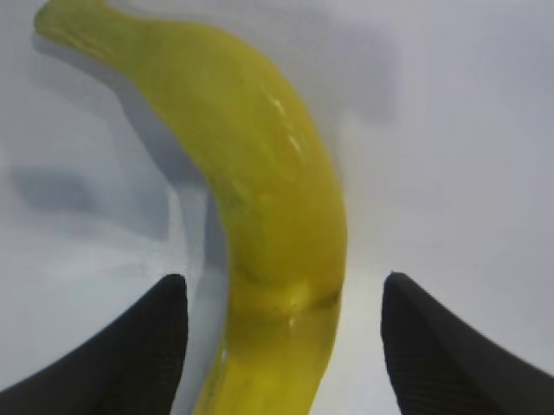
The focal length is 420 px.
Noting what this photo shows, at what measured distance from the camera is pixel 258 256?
0.398 feet

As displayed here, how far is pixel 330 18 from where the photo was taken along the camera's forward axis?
12.6 cm

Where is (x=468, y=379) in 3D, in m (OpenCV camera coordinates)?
(0.031, 0.031, 0.071)

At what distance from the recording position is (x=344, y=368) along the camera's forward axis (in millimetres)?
163

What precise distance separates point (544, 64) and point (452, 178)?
1.78 inches

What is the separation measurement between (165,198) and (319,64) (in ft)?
0.21

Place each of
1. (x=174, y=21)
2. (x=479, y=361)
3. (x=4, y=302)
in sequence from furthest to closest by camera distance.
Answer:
(x=4, y=302) → (x=174, y=21) → (x=479, y=361)

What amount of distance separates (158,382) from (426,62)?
11.6 centimetres

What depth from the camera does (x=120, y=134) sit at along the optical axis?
12.9 cm

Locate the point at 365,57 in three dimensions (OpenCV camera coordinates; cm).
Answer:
(2.7, -4.2, 13.1)

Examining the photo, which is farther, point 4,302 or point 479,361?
point 4,302

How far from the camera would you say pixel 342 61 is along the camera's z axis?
13.0 centimetres

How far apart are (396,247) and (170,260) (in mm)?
78

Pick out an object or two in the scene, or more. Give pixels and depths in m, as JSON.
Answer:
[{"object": "banana", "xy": [260, 199], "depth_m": 0.116}]

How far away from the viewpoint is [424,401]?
0.09 metres

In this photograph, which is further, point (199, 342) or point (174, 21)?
point (199, 342)

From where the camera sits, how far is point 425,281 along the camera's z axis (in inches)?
6.13

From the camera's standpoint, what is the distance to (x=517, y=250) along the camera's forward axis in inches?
6.14
